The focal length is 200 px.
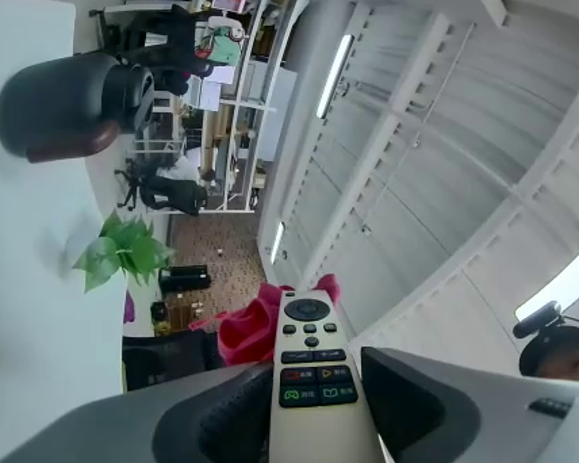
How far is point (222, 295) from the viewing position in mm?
4384

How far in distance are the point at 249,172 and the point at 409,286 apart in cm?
302.2

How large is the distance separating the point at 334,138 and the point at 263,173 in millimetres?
1308

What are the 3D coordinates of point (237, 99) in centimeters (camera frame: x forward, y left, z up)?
(253.8, 73.0, 178.4)

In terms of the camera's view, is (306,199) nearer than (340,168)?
No

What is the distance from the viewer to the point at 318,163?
3454 mm

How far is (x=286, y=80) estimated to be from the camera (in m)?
3.760

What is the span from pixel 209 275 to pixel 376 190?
3831 mm

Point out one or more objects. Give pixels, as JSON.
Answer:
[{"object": "remote", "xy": [315, 431]}]

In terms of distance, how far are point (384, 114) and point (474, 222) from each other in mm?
1389

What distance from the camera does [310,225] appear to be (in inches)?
148.89

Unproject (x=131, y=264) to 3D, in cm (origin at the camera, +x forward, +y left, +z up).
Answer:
(35.5, 31.3, -5.9)

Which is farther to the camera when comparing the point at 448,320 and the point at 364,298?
the point at 364,298

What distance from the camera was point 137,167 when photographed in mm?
2197

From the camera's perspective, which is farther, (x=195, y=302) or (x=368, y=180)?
(x=195, y=302)

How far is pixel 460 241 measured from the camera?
141.1 centimetres

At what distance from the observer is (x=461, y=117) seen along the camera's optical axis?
131.8cm

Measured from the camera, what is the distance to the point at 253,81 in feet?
11.913
